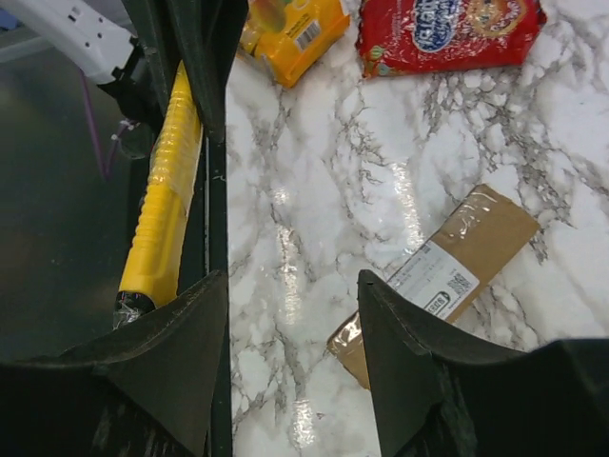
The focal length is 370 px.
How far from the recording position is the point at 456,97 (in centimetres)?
50.1

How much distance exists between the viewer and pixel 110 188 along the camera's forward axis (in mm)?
594

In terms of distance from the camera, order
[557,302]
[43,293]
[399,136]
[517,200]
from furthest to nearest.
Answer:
[43,293] → [399,136] → [517,200] → [557,302]

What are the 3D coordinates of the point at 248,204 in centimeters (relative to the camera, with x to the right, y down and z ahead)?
(-8.2, -3.7, 52.8)

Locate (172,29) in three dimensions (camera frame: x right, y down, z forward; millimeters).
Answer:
(-52, -78, 144)

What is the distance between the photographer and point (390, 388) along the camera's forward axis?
3.64 inches

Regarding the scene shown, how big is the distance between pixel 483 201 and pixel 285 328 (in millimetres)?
270

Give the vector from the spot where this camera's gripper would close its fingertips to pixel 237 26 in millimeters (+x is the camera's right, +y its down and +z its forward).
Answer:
(-27, -117, 28)

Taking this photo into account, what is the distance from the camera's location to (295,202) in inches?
20.16

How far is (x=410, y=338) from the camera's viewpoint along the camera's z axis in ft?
0.268

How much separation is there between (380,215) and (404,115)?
14.8 cm

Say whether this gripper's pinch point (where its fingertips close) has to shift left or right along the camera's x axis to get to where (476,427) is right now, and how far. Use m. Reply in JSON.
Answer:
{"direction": "right", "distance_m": 0.030}

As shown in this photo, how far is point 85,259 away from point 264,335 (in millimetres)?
313

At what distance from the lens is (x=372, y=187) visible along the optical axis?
49.2 centimetres

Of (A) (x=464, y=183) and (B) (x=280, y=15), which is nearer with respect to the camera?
(A) (x=464, y=183)

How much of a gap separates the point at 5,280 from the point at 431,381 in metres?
0.732

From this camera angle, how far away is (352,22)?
22.80 inches

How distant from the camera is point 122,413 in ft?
0.212

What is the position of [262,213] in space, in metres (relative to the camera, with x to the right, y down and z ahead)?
(-0.062, -0.023, 0.519)

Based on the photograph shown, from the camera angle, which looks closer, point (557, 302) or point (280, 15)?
point (557, 302)

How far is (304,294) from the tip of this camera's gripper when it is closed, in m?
0.328

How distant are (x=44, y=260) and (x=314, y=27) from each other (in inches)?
21.40

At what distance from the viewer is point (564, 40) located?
1.601ft

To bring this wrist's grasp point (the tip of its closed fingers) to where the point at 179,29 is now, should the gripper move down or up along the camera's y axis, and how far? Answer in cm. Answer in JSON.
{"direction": "up", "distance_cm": 9.5}

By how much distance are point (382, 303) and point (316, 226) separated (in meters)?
0.389

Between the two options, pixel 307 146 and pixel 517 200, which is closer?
pixel 517 200

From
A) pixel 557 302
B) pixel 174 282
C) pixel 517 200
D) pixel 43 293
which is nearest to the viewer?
pixel 174 282
